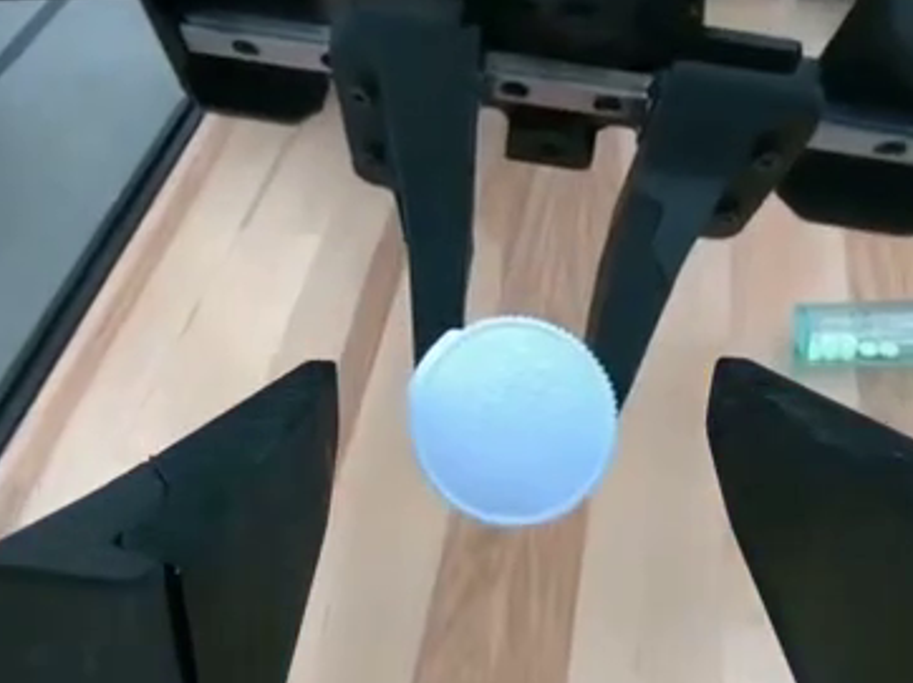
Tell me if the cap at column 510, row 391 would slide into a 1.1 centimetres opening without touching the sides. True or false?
false
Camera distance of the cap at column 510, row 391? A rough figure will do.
Maybe 10 centimetres.
